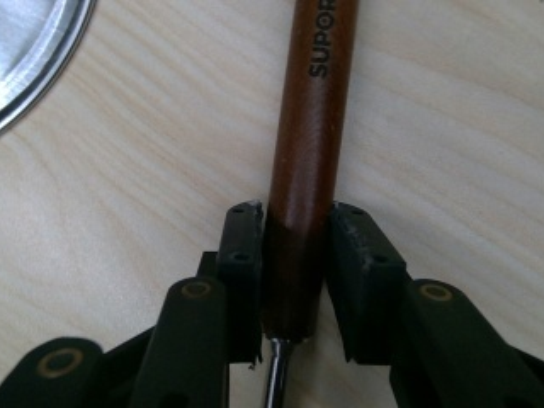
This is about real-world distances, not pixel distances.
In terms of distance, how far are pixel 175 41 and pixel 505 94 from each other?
103mm

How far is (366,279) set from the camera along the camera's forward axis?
0.069 meters

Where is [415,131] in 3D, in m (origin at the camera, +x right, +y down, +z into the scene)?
(0.044, -0.022, 0.114)

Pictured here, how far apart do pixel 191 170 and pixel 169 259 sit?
0.028 meters

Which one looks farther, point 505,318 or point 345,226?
point 505,318

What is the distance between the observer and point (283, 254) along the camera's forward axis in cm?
8.5

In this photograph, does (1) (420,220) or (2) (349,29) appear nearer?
(2) (349,29)

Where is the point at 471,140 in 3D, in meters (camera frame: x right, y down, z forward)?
(0.060, -0.019, 0.114)

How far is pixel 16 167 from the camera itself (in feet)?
0.375

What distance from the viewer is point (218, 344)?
0.181 ft

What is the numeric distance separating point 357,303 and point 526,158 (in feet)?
0.261

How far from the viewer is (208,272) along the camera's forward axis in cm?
8.1

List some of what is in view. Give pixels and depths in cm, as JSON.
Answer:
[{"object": "brown wooden utensil handle", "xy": [315, 128], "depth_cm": 8.3}, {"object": "thin metal shaft", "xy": [277, 374], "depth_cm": 8.6}]

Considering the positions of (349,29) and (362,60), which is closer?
(349,29)

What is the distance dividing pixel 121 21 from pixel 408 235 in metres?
0.112

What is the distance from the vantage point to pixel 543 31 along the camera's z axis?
0.374 feet

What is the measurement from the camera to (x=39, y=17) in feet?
0.367

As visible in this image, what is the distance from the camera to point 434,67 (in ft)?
0.375
